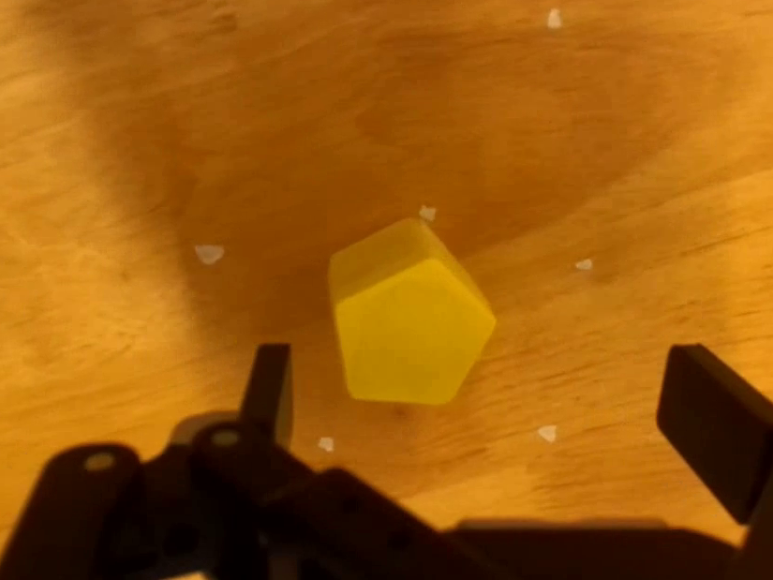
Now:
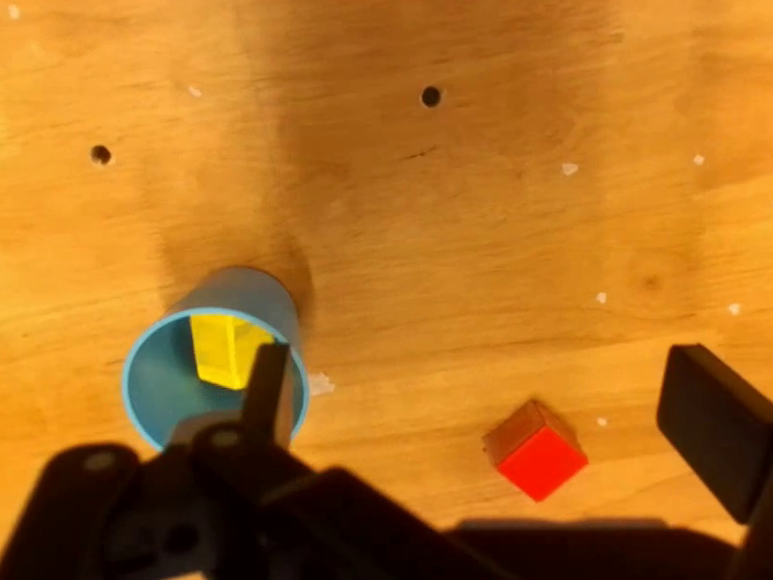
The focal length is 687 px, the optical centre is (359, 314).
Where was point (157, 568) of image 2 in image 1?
on the gripper
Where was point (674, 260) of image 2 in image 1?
hidden
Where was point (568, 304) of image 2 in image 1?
hidden
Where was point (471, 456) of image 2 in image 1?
out of view
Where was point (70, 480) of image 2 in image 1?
on the gripper
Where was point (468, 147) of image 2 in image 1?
[23, 240]
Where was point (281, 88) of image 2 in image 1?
out of view
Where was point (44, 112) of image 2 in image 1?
out of view
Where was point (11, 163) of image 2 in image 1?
out of view
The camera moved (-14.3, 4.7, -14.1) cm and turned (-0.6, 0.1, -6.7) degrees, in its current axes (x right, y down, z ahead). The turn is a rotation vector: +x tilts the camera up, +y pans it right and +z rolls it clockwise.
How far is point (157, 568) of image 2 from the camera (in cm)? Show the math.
Same point in image 1: it moves with the camera, so can't triangulate
Depth ≈ 11.3 cm
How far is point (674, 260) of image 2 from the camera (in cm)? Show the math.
Same point in image 1: hidden, so can't triangulate
Depth ≈ 35.5 cm
